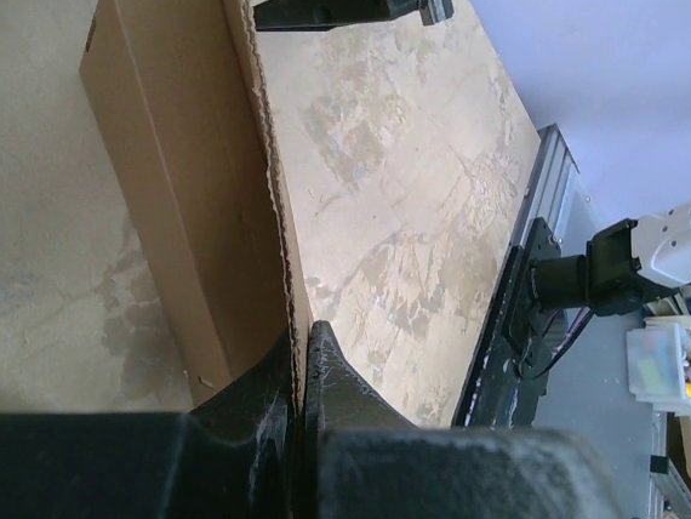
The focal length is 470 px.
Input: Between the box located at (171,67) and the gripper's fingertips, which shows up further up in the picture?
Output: the box located at (171,67)
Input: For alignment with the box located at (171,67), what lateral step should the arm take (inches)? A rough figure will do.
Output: left: 2 in
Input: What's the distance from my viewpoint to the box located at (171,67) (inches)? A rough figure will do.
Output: 7 in
